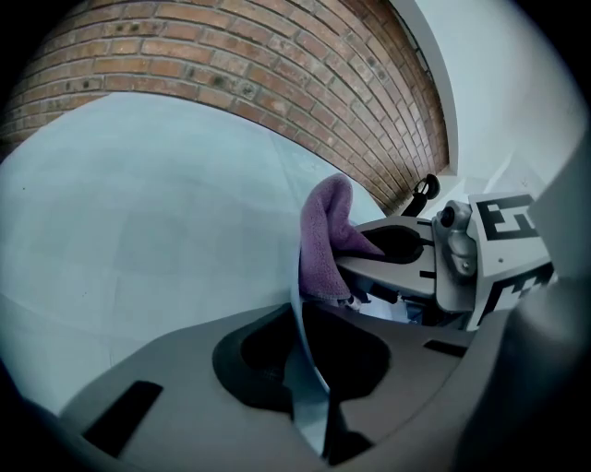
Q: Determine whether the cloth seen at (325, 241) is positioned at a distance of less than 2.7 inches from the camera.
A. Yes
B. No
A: B
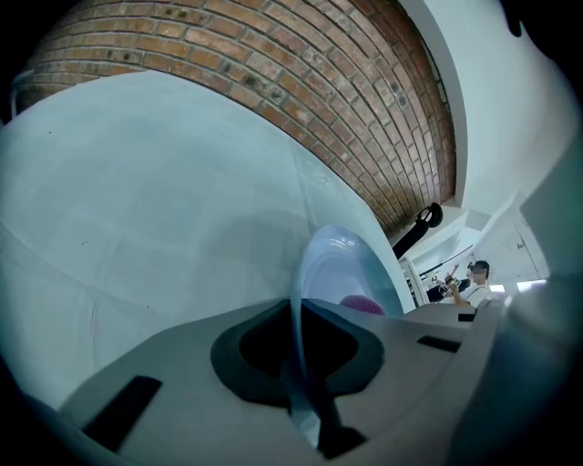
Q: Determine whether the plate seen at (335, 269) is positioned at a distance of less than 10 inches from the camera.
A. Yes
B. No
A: A
